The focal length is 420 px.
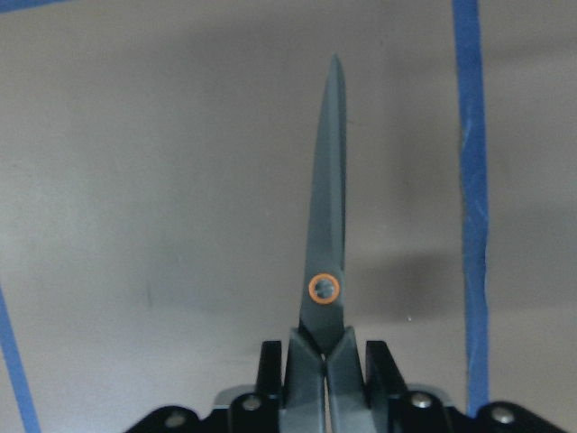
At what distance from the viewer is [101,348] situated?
0.22m

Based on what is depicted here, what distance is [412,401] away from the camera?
0.11 m

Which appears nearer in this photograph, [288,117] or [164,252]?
[288,117]

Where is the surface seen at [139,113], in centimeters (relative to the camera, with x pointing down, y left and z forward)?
(-4.7, 7.0, 19.2)

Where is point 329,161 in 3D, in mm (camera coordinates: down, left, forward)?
(-19, -13, 142)

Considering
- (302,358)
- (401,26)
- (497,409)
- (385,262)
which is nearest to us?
(497,409)

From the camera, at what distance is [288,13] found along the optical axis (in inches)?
6.92

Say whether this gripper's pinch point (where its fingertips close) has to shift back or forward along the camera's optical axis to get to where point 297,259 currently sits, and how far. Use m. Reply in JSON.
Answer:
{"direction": "forward", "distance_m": 0.037}

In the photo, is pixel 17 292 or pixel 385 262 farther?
pixel 17 292

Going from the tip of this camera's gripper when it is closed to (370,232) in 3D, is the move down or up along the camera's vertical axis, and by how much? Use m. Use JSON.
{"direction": "up", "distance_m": 0.051}

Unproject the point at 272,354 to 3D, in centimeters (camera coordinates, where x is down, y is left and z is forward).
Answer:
(4.8, 0.7, 14.5)

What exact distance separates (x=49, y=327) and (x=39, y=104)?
0.381 ft

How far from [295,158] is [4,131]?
143mm

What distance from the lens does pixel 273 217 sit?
19.5cm

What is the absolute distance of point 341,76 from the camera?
0.17 m

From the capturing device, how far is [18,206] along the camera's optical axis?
0.21 m

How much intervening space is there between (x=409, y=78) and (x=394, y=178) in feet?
0.14

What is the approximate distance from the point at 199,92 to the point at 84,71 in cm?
5.5

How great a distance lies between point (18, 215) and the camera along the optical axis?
21.1cm

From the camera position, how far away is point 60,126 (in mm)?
198

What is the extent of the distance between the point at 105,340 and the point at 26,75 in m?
0.14

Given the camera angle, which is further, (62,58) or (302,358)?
(62,58)

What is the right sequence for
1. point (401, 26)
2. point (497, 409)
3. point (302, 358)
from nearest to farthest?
point (497, 409) → point (302, 358) → point (401, 26)

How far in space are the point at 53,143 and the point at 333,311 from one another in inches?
6.16

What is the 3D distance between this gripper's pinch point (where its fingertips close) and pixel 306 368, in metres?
0.02

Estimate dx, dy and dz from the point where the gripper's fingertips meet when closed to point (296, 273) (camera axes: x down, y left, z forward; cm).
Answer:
(-3.1, 1.0, 3.9)

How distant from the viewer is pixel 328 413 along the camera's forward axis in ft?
0.54
